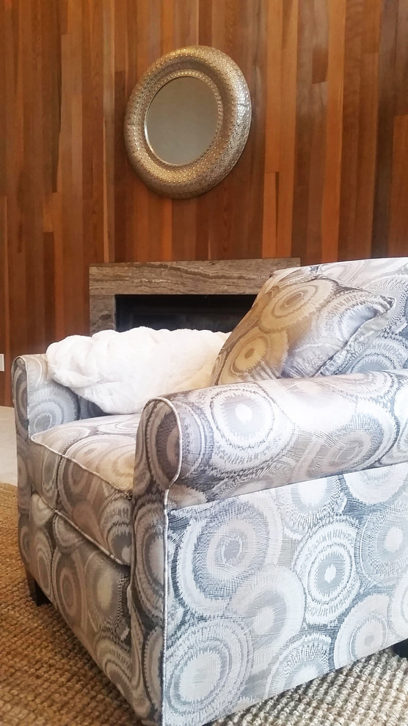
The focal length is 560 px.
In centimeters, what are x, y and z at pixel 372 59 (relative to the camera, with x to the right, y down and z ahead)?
(68, -123, 228)

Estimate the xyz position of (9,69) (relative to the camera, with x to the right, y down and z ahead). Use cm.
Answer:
(-113, -171, 327)

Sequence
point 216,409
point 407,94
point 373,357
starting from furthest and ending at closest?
1. point 407,94
2. point 373,357
3. point 216,409

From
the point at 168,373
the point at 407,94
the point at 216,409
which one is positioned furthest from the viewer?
the point at 407,94

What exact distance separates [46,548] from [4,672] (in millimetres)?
242

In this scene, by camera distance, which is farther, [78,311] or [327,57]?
[78,311]

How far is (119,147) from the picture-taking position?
2.95 m

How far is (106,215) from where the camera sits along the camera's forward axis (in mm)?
3037

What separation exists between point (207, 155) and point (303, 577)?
2195 mm

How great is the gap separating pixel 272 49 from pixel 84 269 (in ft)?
4.80

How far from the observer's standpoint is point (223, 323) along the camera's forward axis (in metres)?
2.83

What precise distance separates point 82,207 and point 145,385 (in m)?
2.03

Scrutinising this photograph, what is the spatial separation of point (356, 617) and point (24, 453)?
82 centimetres

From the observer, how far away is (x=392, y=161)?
2258 millimetres

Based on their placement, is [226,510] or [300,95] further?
[300,95]

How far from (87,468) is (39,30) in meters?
3.03

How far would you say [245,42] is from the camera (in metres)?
2.55

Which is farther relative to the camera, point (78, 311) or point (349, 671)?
point (78, 311)

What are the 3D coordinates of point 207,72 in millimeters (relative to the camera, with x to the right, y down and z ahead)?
(15, -1351, 2617)

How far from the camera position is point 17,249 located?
11.1 feet

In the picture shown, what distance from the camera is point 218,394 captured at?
0.76 m

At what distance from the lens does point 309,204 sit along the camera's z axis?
2.47m

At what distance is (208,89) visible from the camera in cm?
263
